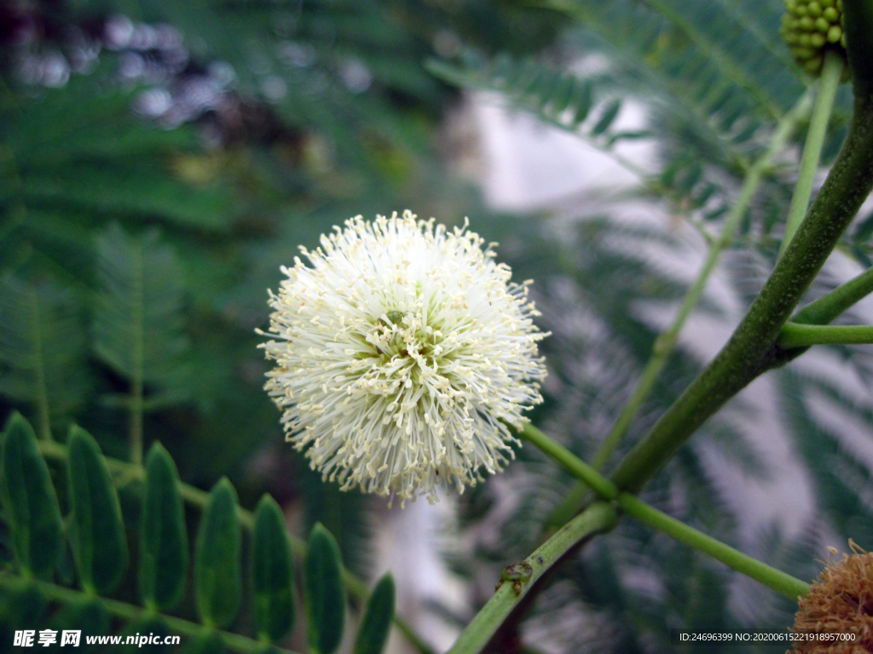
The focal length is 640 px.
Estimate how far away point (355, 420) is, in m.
0.05
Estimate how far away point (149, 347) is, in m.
0.06
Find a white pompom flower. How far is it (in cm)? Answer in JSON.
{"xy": [403, 358], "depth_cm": 4.9}
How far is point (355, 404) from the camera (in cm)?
4.6
